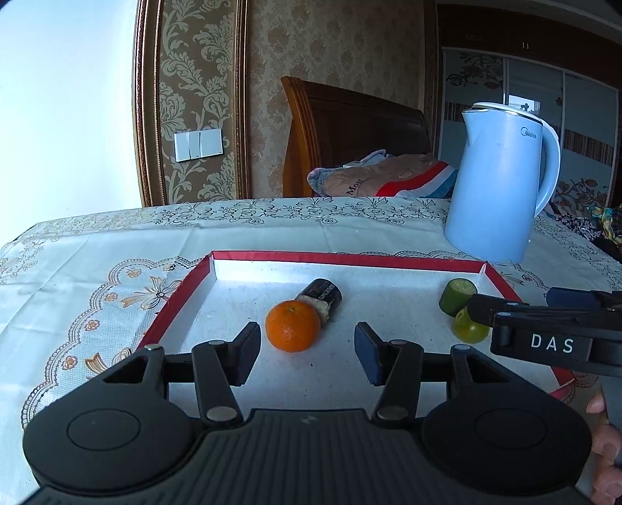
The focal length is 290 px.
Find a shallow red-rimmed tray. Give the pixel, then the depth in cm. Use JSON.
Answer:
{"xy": [271, 256], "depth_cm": 30.2}

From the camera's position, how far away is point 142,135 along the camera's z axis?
0.672 m

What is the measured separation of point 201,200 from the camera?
91.9 centimetres

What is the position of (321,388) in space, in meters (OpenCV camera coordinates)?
(0.010, 0.092, 0.193)

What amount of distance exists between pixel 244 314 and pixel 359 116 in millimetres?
1482

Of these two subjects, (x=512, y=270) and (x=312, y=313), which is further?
(x=512, y=270)

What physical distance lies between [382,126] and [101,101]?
1.568 metres

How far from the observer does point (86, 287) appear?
284 mm

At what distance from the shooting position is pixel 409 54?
75.68 inches

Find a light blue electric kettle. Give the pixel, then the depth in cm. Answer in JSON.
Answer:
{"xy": [501, 182], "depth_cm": 33.5}

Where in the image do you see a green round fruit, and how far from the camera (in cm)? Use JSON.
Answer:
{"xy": [470, 330], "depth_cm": 21.4}

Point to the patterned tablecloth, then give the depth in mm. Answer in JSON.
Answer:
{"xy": [116, 248], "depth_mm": 377}

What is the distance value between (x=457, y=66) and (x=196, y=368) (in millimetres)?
3961

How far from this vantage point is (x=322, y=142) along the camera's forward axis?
1.191m

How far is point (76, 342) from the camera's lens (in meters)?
0.205

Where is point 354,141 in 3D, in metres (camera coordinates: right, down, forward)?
(0.242, -0.607, 1.416)

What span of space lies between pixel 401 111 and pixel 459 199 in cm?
190.5

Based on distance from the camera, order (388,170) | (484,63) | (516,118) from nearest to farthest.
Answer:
(516,118) → (388,170) → (484,63)

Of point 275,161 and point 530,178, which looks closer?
point 530,178

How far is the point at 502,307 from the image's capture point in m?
0.148

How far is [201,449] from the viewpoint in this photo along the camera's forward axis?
0.153 feet
